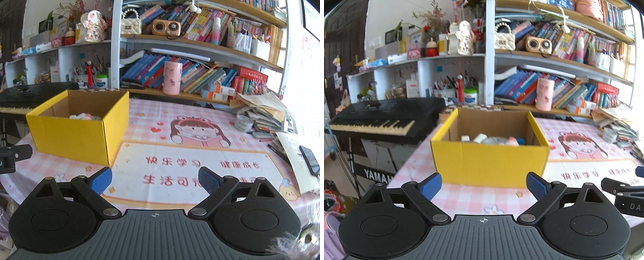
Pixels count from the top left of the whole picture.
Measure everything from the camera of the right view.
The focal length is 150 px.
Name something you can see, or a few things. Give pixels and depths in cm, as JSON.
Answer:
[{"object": "yellow cardboard box", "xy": [489, 158], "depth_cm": 28.8}, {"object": "table", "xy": [475, 196], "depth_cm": 30.6}, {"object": "black keyboard", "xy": [383, 118], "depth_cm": 64.9}]

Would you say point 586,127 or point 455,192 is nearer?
point 455,192

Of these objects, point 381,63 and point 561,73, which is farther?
point 381,63

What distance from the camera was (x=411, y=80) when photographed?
835 millimetres

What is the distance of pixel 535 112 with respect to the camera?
817 mm

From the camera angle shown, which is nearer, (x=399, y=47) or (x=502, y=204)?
(x=502, y=204)

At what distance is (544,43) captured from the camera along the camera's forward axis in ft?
1.906

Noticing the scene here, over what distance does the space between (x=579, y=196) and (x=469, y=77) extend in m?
0.985

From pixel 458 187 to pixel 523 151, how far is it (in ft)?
0.550

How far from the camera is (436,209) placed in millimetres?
66

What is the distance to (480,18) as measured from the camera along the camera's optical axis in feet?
2.049

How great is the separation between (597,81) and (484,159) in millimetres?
920

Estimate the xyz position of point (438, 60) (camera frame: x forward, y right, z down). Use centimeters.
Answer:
(92.0, -33.0, -54.9)

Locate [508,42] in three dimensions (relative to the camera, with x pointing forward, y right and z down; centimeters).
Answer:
(59.9, 11.3, -44.9)

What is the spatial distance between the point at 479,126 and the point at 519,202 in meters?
0.277

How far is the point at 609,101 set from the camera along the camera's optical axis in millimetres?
655

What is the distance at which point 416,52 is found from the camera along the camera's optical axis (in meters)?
0.701

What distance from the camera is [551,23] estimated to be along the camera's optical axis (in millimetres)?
560
